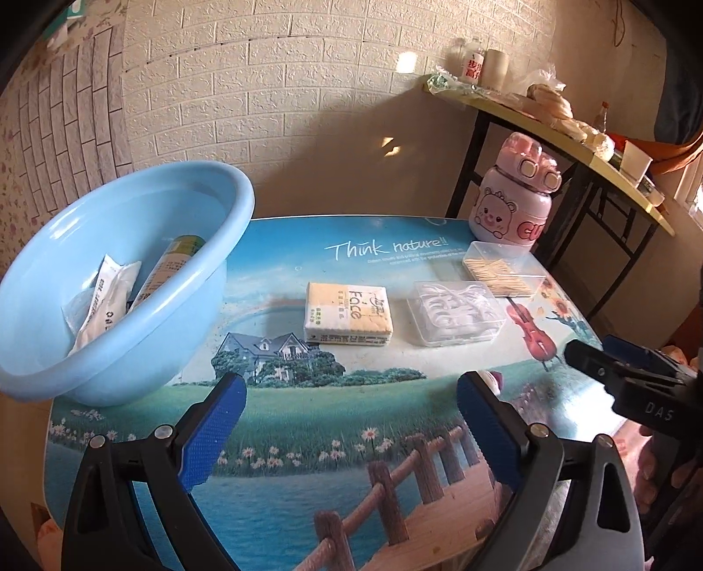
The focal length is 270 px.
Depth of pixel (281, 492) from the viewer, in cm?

12.0 cm

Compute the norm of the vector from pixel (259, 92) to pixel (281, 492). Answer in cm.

80.9 cm

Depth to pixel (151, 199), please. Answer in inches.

8.4 in

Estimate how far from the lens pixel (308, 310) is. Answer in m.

0.190 m

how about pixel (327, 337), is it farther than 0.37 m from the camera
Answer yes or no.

no

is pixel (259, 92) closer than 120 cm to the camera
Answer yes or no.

yes

